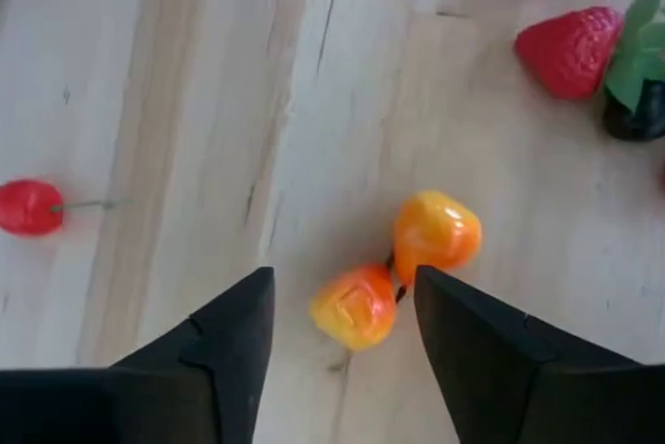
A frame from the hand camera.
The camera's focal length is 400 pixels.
1. Before approaching the dark red round fruit at (26, 199), how far must I move horizontally and vertically to be lined up in m? No need to be exact.
0.13 m to the left; 0.01 m up
2. How far away along the pointing direction is the dark red round fruit at (26, 199) from the gripper fingertips in m? No need to be exact.
0.06 m
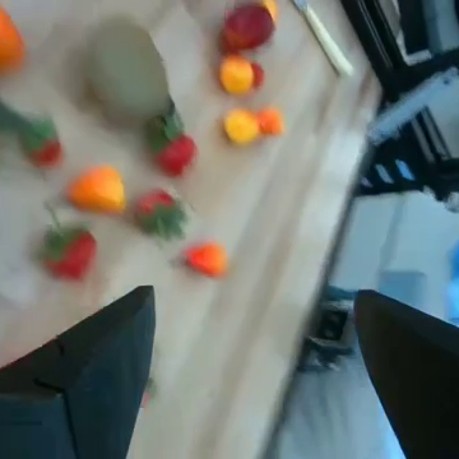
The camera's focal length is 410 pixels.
3. Before approaching the green fruit at (126, 75), how far must I move horizontally and vertically to be lined up in m? No need to be exact.
0.07 m to the left; 0.06 m up
4. How far away along the pointing direction is the green fruit at (126, 75) from the gripper fingertips in m? No need to be exact.
0.19 m
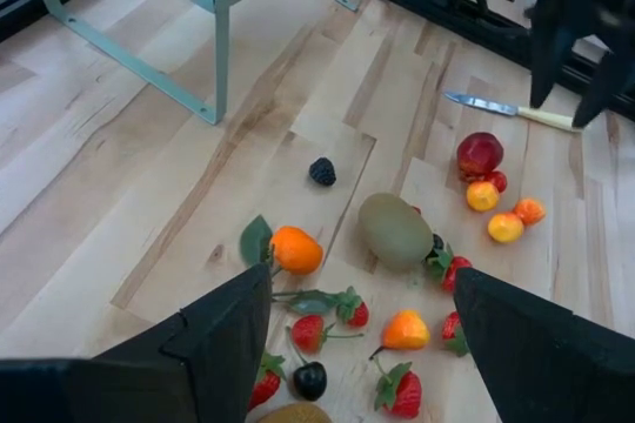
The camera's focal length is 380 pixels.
5. How far away along the pointing direction is the kiwi at (395, 230) from the gripper fingertips in m? No need to be exact.
0.20 m
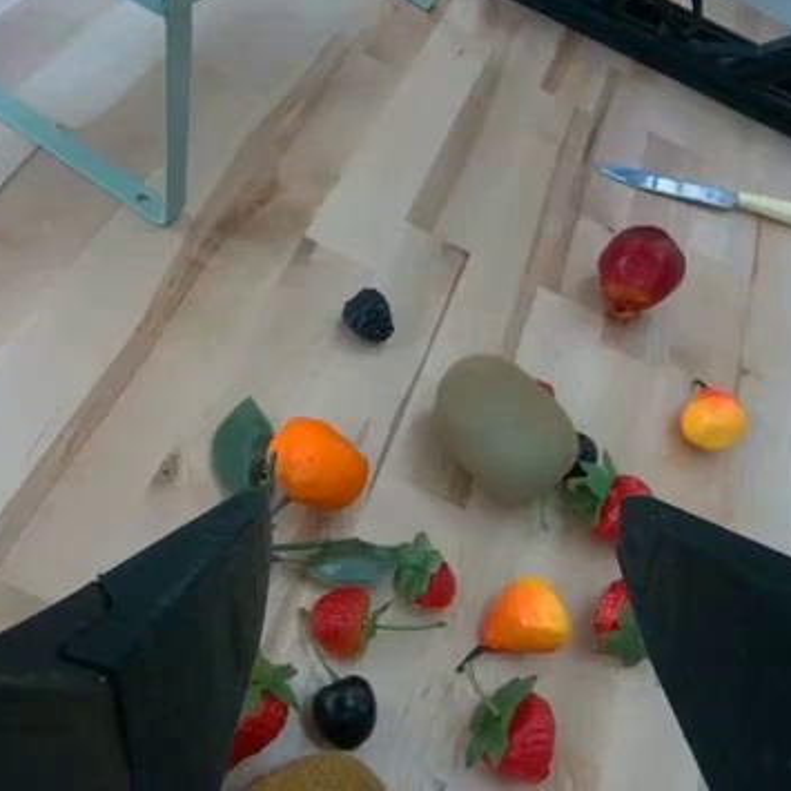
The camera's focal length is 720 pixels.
6. How far away along the pointing direction is the fruit at (640, 257) from the gripper fingertips in m? No need to be exact.
0.31 m
